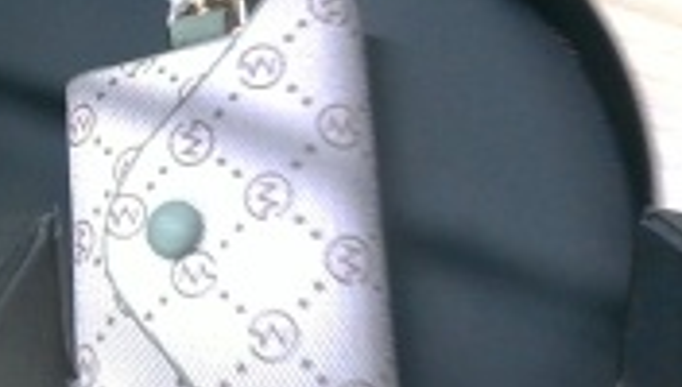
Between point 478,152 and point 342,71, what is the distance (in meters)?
0.031

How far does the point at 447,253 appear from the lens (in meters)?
0.160

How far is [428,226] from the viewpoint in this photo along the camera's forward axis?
0.162 m

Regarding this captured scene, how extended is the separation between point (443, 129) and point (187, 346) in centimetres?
6.4

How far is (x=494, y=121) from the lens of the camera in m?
0.163

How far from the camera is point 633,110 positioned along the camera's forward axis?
0.493ft

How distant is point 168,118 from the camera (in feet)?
0.521

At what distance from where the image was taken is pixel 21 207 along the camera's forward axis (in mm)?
191

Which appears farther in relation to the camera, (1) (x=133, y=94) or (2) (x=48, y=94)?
(2) (x=48, y=94)

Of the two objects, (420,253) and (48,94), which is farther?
(48,94)

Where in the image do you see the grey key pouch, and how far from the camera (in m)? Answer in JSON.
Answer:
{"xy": [234, 307], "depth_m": 0.147}

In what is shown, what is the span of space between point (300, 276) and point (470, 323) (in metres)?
0.034

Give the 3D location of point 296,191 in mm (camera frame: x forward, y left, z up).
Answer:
(149, 8, 0)

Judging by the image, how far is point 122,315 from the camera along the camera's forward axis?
0.500ft

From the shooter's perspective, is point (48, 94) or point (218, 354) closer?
point (218, 354)

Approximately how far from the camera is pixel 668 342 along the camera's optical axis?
0.313ft

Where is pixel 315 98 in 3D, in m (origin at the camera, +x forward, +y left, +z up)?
(0.153, 0.005, 0.017)
